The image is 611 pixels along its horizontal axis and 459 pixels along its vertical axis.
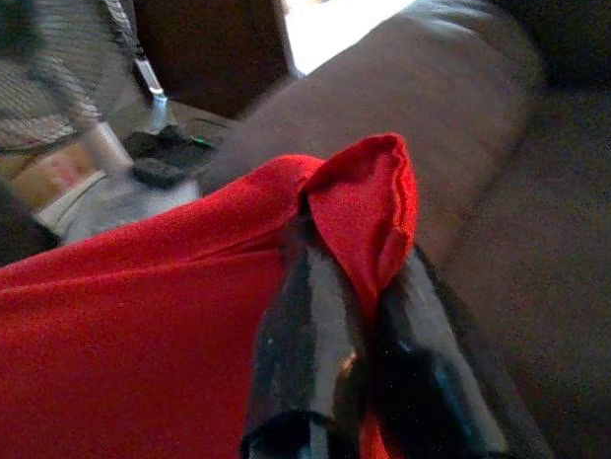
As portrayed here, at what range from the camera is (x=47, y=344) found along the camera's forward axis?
0.366ft

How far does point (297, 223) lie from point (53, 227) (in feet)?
3.13

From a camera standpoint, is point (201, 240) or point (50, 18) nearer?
point (201, 240)

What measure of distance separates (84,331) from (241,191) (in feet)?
0.19

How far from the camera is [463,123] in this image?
48.3 cm

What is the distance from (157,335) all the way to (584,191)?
1.716 ft

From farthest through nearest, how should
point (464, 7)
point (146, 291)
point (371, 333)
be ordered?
point (464, 7), point (146, 291), point (371, 333)

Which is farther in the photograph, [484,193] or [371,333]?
[484,193]

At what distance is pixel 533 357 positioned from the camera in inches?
14.66

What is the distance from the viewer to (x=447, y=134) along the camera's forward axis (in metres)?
0.46

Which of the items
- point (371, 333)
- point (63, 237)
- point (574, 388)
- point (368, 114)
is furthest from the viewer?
point (63, 237)

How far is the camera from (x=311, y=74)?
521mm

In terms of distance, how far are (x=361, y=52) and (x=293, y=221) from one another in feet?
1.64

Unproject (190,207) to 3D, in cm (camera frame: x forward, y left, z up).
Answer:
(11.4, 3.3, 0.6)

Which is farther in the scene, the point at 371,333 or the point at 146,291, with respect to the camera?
the point at 146,291

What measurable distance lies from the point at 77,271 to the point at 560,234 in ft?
1.54

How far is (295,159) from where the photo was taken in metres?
0.11

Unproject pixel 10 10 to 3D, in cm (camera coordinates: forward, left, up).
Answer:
(40.0, 29.9, 22.2)

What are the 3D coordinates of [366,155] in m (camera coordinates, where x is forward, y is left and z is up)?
(0.085, -0.013, 0.016)

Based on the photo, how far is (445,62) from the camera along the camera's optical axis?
0.54 metres

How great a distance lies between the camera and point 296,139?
1.437ft

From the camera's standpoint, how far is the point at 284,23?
1.09 m
